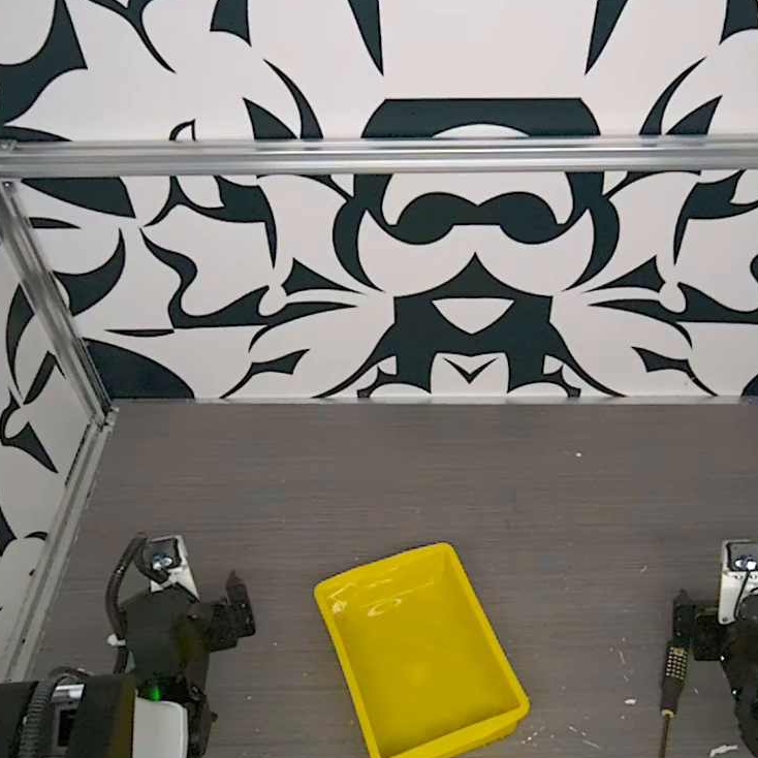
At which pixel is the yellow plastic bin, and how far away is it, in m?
(425, 674), 0.955 m
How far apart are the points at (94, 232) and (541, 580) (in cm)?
75.5
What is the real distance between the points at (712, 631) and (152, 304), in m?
0.884
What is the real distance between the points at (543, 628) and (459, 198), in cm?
56.6
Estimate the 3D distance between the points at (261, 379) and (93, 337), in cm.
25.3
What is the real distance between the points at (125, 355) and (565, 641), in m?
0.790
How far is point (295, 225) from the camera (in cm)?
105.2
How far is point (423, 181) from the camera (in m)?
1.004
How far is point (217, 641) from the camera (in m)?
0.876
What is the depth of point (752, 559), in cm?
83.3
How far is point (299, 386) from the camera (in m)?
1.256
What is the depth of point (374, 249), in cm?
107.0
